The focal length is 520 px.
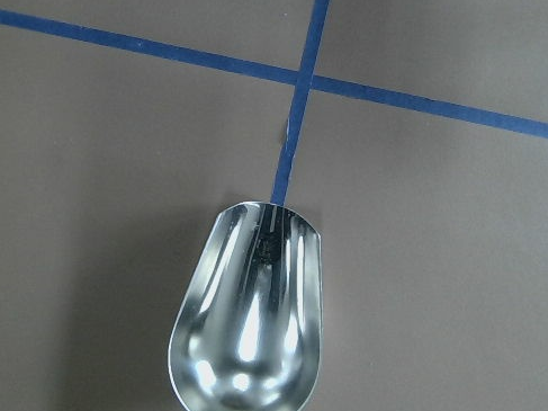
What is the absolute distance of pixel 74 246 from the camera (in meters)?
0.37

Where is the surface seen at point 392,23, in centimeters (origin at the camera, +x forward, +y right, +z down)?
(36.6, 8.2, -12.8)

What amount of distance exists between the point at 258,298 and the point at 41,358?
0.17 metres

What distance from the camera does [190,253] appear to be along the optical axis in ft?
1.21

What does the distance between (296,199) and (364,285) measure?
7.8cm

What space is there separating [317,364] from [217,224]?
11.2 cm

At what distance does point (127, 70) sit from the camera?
1.194 feet

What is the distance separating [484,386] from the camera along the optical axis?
14.84 inches

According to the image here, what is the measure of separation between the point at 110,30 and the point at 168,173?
10.9cm

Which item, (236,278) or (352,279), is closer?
(236,278)

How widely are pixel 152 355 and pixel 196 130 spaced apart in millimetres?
164

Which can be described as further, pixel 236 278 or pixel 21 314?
pixel 21 314

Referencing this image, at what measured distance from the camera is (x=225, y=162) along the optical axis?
1.206 feet

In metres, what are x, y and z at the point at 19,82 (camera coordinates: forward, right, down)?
(0.362, -0.181, -0.087)

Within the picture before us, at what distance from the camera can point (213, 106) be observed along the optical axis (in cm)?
36.6

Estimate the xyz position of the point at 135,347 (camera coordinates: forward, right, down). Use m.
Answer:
(0.371, -0.099, 0.102)

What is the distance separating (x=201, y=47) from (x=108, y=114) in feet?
0.27

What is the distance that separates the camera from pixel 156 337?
371 mm

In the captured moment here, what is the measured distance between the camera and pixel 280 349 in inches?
13.54

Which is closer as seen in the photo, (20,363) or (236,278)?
(236,278)

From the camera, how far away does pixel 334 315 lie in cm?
37.4
